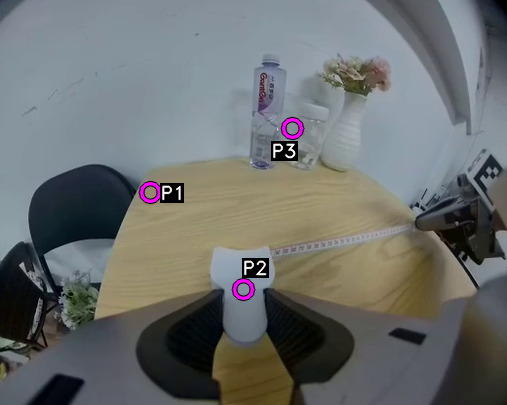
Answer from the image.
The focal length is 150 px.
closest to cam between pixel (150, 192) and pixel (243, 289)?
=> pixel (243, 289)
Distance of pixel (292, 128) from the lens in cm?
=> roughly 38.7 centimeters
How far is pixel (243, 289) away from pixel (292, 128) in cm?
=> roughly 41.4 centimeters
